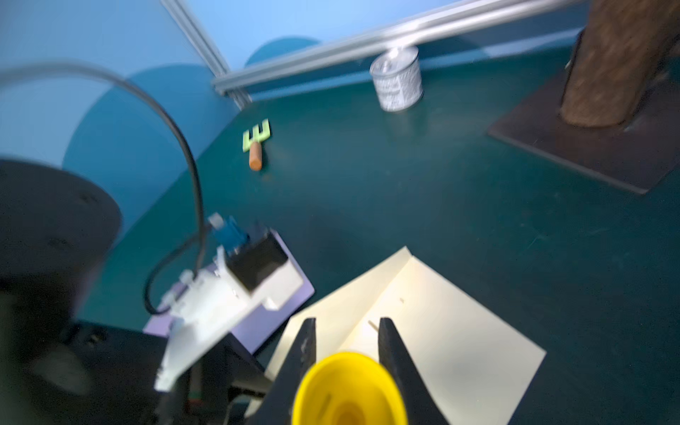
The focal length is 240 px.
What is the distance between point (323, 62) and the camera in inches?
19.60

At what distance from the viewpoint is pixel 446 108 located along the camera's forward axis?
1.245 ft

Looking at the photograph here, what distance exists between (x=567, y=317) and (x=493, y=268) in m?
0.054

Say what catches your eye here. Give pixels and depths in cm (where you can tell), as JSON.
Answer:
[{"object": "tin", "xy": [397, 83], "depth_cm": 38.8}, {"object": "envelope", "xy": [441, 331], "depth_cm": 19.8}, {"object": "rake", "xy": [256, 141], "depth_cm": 55.8}, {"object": "glue stick", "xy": [349, 389]}]

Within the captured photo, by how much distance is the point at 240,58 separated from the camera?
0.655m

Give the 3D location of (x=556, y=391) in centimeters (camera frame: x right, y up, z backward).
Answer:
(14.2, -11.8, -15.6)

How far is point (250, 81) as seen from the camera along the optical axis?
63.5cm

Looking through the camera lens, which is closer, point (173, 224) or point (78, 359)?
point (78, 359)

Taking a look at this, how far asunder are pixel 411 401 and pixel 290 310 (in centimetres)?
22.4

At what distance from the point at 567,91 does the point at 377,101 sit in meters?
0.288

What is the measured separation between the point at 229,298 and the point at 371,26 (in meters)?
0.510

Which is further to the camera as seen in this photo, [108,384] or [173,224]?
[173,224]

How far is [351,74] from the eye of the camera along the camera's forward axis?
1.833ft

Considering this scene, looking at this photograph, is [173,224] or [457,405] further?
[173,224]

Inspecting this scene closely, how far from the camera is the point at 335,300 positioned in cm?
24.9

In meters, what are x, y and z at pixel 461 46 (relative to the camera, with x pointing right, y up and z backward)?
(0.217, 0.253, -0.425)

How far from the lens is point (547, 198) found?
234mm

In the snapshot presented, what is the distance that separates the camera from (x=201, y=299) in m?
0.155
